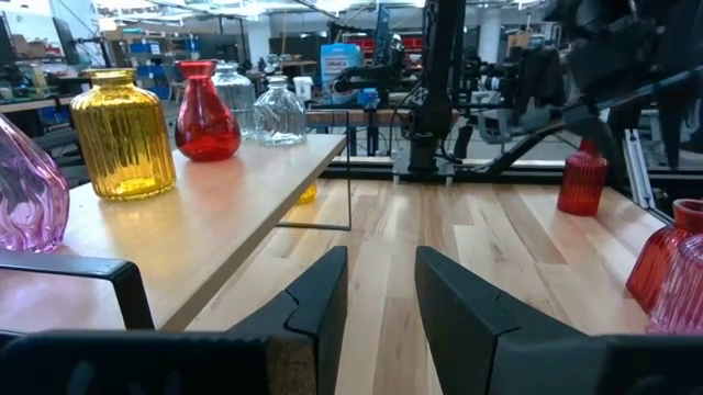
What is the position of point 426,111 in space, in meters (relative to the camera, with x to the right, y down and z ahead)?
(0.139, -0.170, 0.681)

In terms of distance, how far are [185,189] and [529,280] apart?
37.8 centimetres

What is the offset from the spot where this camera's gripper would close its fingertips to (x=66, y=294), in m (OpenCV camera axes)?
(-0.143, 0.024, 0.053)

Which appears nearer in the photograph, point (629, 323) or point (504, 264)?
point (629, 323)

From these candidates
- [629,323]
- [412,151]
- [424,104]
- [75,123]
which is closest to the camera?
[75,123]

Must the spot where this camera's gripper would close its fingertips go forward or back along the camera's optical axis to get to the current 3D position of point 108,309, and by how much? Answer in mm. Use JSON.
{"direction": "forward", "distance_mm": 43}

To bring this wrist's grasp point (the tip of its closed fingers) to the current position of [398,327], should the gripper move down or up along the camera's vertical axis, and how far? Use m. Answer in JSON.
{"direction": "down", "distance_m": 0.105}

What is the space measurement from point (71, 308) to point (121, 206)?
12.9 centimetres

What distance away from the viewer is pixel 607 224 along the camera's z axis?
1.759 ft

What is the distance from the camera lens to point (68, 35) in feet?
12.509

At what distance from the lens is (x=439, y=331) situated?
0.084 m

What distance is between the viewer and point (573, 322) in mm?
344

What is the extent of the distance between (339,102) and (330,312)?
2031mm

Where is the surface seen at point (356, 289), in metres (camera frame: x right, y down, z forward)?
(0.003, 0.102, 0.406)

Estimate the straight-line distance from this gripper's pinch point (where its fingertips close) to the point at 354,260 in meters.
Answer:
0.359

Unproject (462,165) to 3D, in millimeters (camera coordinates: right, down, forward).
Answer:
(234, -75, 764)

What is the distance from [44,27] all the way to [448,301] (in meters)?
5.180

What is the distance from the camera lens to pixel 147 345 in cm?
3.5

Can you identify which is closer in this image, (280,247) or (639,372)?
(639,372)

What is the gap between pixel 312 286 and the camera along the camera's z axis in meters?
0.076

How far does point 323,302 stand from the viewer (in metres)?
0.069

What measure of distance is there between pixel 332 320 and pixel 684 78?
0.398m

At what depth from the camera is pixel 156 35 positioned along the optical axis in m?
4.119

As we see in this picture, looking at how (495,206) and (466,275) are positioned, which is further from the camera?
(495,206)

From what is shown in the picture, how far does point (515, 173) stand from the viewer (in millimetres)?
721

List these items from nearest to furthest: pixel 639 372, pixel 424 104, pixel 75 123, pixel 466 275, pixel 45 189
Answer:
pixel 639 372 < pixel 466 275 < pixel 45 189 < pixel 75 123 < pixel 424 104

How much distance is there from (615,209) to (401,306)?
0.457 metres
